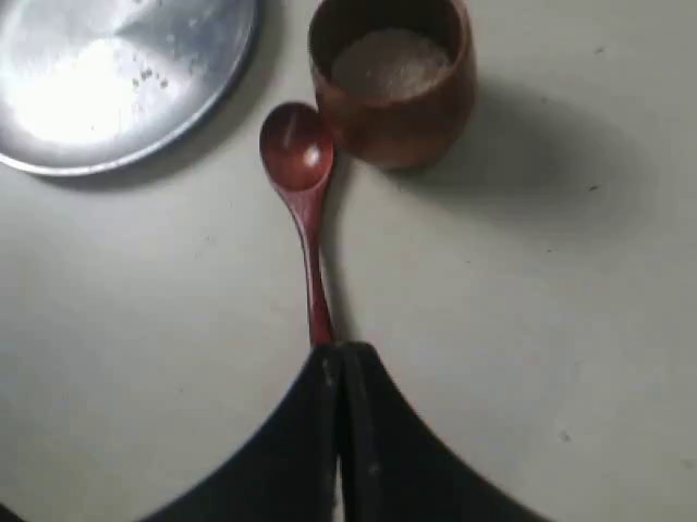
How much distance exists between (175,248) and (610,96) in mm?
238

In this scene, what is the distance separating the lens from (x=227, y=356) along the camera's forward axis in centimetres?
27.0

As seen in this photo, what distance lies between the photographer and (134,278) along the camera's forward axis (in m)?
0.290

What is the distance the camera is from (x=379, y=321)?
261mm

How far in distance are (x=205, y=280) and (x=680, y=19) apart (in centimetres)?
28.0

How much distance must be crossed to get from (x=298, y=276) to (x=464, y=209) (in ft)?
0.297

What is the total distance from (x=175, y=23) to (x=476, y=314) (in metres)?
0.244

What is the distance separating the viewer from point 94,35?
1.091 feet

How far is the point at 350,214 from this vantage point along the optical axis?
27.9 centimetres

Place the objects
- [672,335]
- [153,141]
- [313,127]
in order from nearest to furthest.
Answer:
[672,335], [313,127], [153,141]

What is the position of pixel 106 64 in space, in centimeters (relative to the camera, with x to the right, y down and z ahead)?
(-14.4, -10.5, 32.5)

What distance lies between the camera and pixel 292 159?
278mm

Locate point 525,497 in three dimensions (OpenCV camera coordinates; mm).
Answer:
(76, 111, 232)

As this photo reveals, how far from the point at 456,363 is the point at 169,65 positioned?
233mm

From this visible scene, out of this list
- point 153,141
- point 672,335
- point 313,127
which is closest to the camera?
point 672,335

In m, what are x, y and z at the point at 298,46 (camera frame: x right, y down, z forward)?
(-0.028, -0.111, 0.312)

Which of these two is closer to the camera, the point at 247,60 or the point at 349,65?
the point at 349,65

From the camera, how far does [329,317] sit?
26.2 centimetres

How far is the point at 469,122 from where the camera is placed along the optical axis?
0.923 ft

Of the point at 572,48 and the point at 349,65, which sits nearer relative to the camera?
the point at 349,65

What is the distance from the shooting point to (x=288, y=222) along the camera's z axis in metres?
0.283

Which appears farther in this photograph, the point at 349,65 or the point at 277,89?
the point at 277,89

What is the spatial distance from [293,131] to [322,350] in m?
0.187
